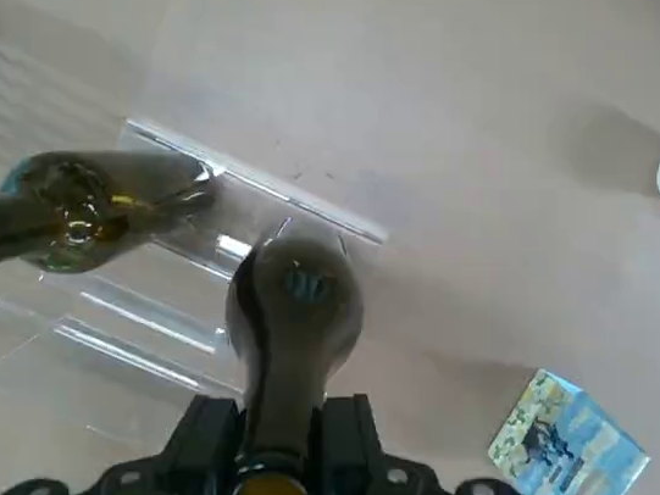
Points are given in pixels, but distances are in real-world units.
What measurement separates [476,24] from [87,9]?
38.4cm

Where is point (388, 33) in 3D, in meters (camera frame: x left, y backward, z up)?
(-0.057, -0.475, 0.210)

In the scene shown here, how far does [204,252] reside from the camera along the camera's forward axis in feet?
1.67

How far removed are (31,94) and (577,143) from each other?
563 millimetres

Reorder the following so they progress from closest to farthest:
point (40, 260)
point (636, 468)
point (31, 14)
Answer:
point (40, 260), point (636, 468), point (31, 14)

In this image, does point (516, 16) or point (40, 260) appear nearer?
point (40, 260)

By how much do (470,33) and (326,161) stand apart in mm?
187

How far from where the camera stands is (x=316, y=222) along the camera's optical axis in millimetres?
504

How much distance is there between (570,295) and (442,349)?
15.1cm

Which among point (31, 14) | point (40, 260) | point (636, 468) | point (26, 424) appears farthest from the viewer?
point (26, 424)

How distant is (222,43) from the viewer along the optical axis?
1.552 feet

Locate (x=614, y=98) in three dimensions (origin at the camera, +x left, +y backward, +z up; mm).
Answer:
(-285, -490, 150)

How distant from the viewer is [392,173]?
0.50 m

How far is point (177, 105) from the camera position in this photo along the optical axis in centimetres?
48.2

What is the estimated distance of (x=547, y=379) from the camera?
519mm

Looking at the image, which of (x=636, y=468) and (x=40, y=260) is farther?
(x=636, y=468)

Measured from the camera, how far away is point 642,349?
535 millimetres

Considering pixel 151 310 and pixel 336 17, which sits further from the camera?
pixel 151 310

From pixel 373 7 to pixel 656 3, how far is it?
0.27 meters

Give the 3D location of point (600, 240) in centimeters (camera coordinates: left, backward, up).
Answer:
(-28.9, -51.4, 0.7)

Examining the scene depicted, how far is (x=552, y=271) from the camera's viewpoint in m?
0.52

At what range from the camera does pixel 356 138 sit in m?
0.49

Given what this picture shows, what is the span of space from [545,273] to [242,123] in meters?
0.36
